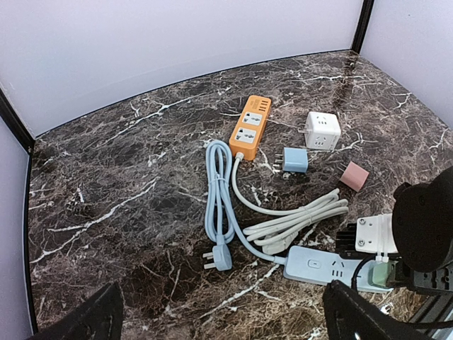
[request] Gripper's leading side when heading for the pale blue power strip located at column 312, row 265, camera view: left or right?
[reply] right
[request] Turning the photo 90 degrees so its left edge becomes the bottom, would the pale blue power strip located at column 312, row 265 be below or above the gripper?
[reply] above
